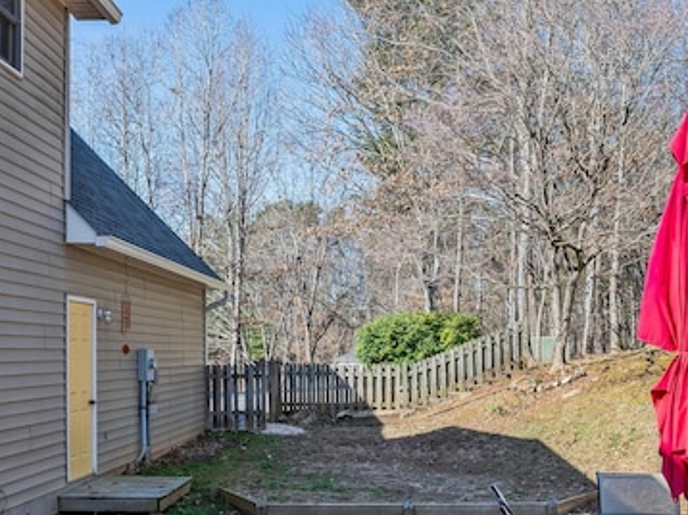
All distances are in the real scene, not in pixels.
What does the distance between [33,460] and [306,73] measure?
13734mm

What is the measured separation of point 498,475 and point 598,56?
21.5ft

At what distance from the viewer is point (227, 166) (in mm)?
21200

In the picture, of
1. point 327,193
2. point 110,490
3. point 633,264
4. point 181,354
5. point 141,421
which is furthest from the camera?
point 327,193

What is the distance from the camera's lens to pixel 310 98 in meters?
18.8

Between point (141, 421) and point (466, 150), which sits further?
point (466, 150)

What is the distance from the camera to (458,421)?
12.2 meters

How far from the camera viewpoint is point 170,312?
11151mm

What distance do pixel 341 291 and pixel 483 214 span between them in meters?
10.3

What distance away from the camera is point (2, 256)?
21.1 feet

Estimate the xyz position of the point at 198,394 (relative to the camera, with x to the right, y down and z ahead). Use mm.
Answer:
(-2444, 2342, 12423)

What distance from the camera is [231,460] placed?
1028cm

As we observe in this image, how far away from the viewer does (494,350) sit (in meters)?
14.0

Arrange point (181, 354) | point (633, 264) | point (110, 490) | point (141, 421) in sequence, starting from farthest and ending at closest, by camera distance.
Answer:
1. point (633, 264)
2. point (181, 354)
3. point (141, 421)
4. point (110, 490)

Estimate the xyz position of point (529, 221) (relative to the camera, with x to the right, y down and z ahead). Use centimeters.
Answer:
(300, -56, 1181)

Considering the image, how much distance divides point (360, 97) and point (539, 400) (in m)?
7.84

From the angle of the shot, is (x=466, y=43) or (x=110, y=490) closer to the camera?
(x=110, y=490)

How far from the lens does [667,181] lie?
11.2 meters

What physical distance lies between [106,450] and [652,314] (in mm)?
6891

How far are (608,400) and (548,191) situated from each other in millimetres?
3363

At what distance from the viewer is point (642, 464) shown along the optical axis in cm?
853

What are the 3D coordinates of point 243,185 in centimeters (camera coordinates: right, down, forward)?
(-278, -196, 2105)

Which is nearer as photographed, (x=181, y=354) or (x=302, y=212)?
(x=181, y=354)
